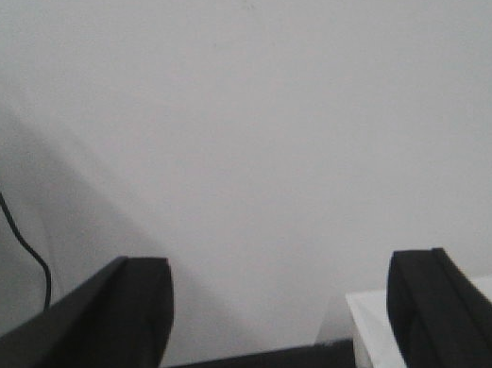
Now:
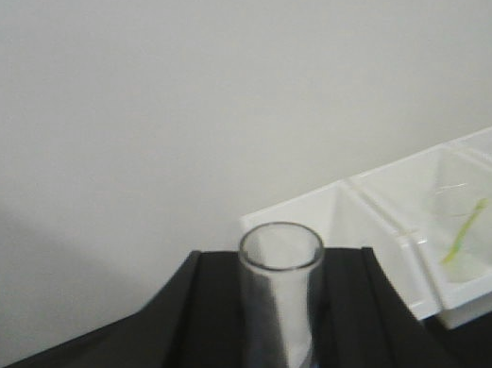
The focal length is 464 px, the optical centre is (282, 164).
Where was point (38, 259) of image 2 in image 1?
hidden
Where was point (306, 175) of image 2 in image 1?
hidden
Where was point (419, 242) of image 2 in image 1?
out of view
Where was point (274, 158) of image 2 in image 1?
[381, 248]
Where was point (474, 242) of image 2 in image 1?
out of view
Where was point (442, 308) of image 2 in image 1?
out of view
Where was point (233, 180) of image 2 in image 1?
[342, 260]
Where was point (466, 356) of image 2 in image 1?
out of view
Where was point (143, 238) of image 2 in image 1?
[257, 293]
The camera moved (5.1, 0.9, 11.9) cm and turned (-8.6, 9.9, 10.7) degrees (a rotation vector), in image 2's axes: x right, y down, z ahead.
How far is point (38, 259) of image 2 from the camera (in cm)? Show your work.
Same point in image 1: hidden, so can't triangulate
Depth ≈ 62.9 cm
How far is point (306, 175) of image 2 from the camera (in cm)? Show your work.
Same point in image 1: hidden, so can't triangulate
Depth ≈ 70.1 cm
